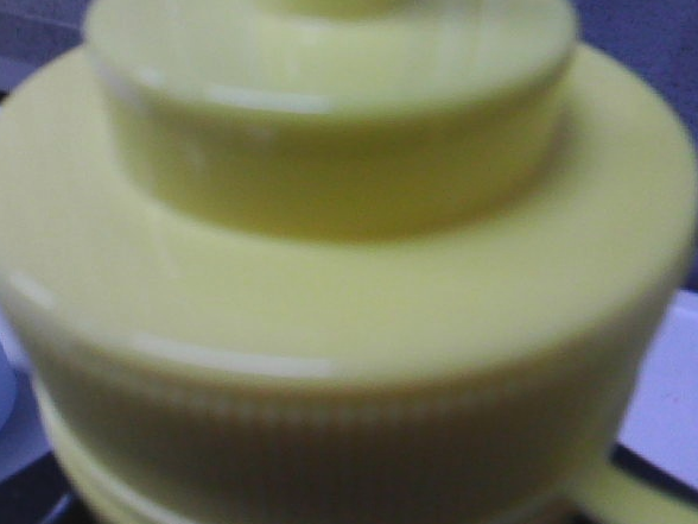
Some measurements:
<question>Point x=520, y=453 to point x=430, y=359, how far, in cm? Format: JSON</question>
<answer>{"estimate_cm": 1.2}</answer>
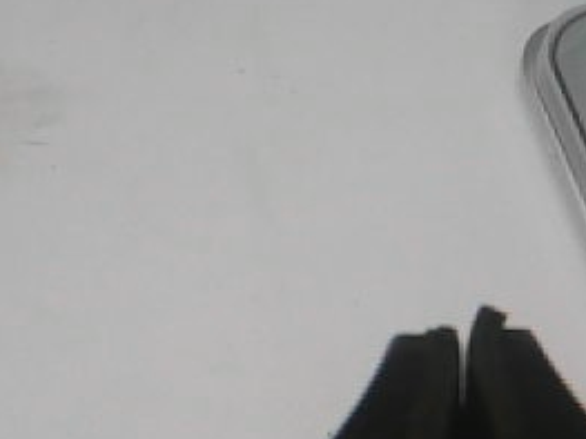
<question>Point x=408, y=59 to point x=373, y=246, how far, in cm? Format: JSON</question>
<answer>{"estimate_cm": 7.8}</answer>
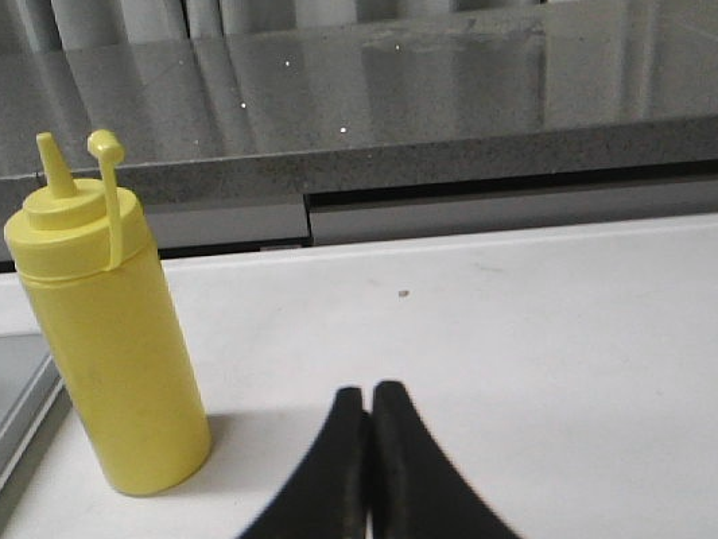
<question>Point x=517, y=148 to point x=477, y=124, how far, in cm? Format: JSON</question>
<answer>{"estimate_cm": 4.8}</answer>
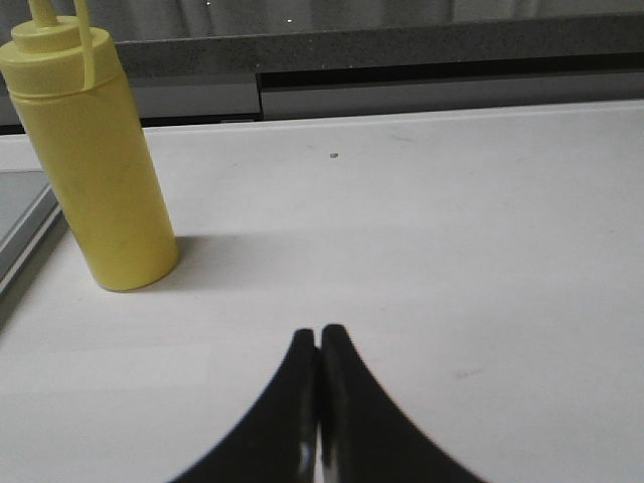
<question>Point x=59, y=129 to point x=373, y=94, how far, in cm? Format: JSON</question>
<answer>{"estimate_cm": 36.3}</answer>
